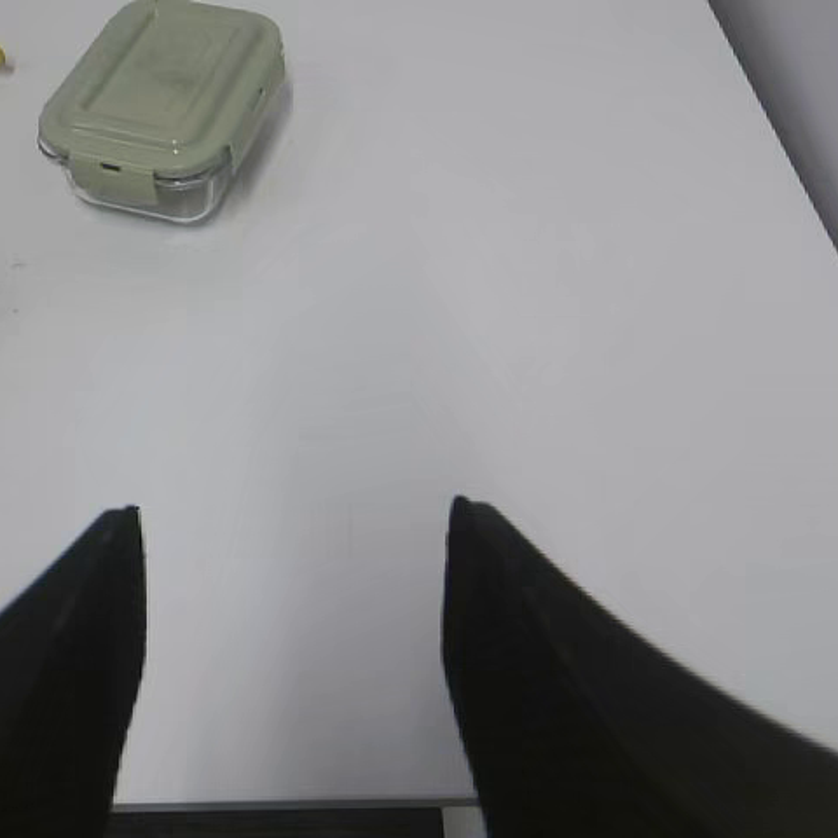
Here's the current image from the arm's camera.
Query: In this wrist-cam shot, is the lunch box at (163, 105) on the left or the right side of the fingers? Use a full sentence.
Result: For alignment with the lunch box at (163, 105), the direction of travel is left.
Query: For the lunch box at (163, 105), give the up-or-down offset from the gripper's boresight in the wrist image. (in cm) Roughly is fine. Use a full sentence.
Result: For the arm to point straight at the lunch box at (163, 105), its up/down shift in the gripper's own frame is 2 centimetres up.
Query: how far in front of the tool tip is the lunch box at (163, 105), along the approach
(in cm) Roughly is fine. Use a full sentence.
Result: The lunch box at (163, 105) lies ahead of the gripper tips, along the gripper axis, by 36 centimetres.
